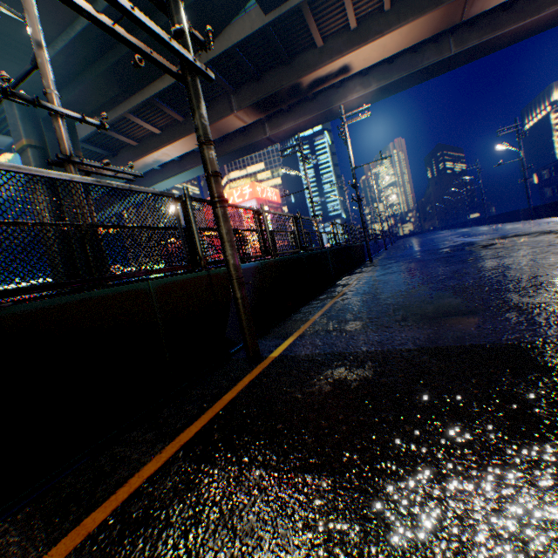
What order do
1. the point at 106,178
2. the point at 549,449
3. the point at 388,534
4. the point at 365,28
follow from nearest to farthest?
the point at 388,534 → the point at 549,449 → the point at 365,28 → the point at 106,178

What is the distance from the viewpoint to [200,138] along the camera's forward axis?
3.73 m

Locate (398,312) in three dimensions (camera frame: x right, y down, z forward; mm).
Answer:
(2016, 564, 4691)

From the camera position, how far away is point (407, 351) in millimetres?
3049

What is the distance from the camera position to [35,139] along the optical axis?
1664 centimetres

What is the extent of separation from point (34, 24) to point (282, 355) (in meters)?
7.52

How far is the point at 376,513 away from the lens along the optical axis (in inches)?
51.8

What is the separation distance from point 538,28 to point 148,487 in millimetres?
29943

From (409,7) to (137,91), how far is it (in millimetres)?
16345

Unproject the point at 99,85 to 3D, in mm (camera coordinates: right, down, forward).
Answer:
(-9758, -10518, 15195)

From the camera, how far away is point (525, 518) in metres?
1.16

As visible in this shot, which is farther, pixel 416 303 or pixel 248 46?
pixel 248 46

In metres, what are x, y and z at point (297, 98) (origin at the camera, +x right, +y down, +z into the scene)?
(1.36, -13.08, 20.17)

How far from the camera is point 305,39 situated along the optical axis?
17.0 meters

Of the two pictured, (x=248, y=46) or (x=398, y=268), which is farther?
(x=248, y=46)

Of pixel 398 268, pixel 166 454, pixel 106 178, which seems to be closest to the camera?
pixel 166 454

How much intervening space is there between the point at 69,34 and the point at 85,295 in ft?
56.9

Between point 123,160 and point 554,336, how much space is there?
30.3 meters

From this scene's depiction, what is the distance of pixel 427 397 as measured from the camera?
2.14 metres

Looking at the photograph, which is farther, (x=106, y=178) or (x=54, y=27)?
(x=106, y=178)

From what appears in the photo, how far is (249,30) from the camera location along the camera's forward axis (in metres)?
15.6

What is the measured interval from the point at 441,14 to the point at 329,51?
612cm

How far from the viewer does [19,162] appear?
26500 mm
